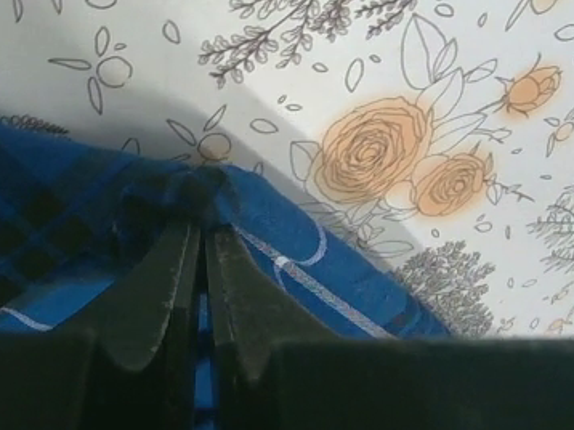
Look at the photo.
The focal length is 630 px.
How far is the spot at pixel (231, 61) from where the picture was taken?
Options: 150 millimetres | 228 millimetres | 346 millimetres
150 millimetres
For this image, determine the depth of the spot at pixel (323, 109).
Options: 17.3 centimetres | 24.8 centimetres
17.3 centimetres
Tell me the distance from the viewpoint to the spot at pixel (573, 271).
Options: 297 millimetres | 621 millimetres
297 millimetres
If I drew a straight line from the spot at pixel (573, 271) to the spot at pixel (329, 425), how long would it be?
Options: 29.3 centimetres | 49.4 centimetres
29.3 centimetres
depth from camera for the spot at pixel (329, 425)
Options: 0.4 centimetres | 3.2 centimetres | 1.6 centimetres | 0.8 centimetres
3.2 centimetres
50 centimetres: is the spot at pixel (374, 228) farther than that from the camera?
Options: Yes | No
No
